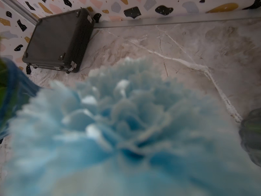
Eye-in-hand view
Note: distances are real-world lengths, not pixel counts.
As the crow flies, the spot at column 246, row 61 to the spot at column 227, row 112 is 10 cm.
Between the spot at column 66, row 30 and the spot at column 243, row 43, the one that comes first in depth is the spot at column 243, row 43.
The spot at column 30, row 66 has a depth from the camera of 56 cm.
